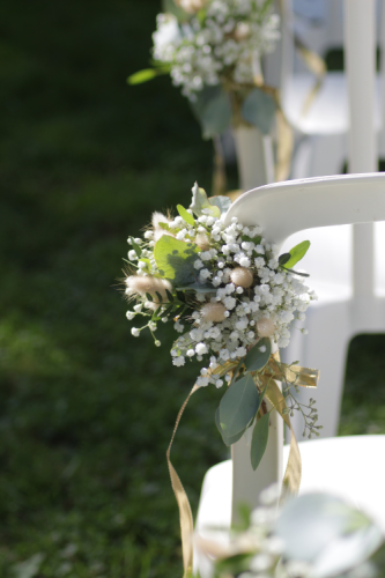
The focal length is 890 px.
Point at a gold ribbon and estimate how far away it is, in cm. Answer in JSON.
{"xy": [278, 405], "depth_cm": 80.1}
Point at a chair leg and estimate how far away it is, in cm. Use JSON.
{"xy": [324, 360], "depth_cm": 125.6}
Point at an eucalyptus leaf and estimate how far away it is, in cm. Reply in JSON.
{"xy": [326, 533], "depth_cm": 52.5}
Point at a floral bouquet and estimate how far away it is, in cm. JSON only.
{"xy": [224, 311], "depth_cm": 75.1}
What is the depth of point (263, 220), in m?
0.755
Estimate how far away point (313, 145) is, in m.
1.822
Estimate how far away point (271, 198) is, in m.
0.738
